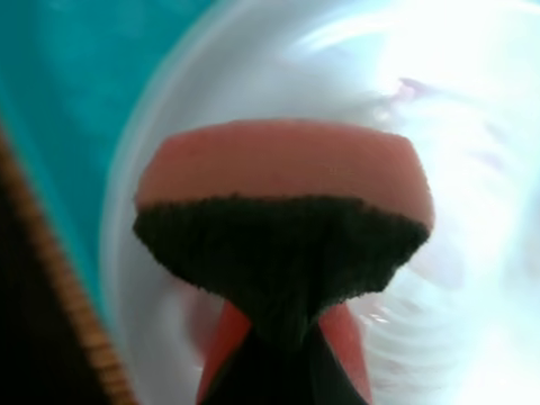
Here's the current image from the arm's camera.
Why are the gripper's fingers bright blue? They aren't blue; the visible parts are red and black.
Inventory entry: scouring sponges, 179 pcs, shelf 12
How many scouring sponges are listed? 179 pcs
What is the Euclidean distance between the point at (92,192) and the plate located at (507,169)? Roughly 13.5 cm
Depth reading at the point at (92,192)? Roughly 12.8 cm
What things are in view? A two-layer sponge, a white round dish, a teal surface, and gripper fingers
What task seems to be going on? The gripper seems to be wiping or scrubbing a white dish with a sponge.
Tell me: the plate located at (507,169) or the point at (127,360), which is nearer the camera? The plate located at (507,169)
